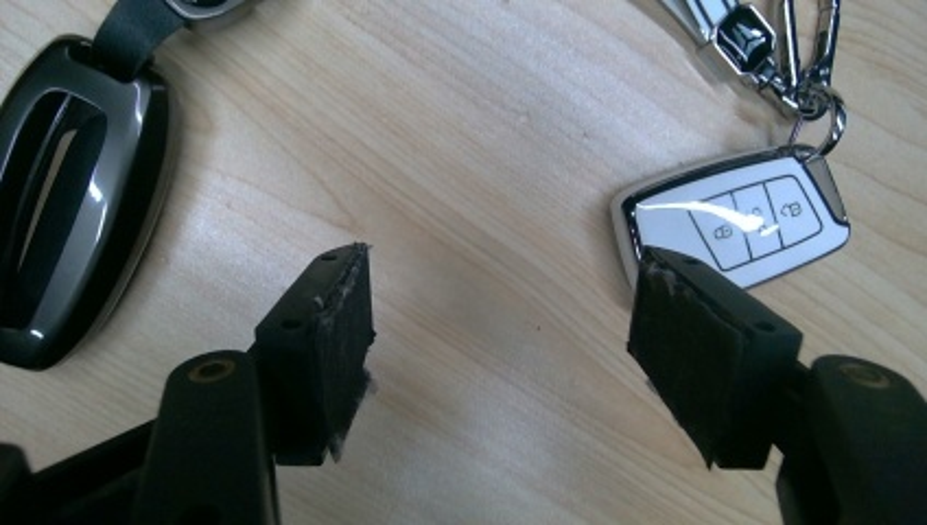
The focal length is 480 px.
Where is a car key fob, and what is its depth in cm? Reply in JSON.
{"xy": [744, 213], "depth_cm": 13.6}
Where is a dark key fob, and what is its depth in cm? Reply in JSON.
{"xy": [86, 123], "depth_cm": 12.0}
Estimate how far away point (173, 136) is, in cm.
13.0
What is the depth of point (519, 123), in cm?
14.3
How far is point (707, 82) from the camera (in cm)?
14.7
